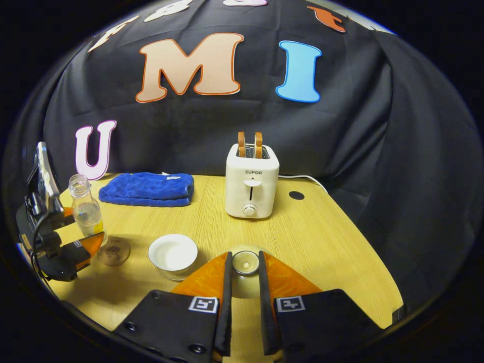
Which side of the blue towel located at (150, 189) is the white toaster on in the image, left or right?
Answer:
right
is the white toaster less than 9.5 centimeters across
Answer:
no
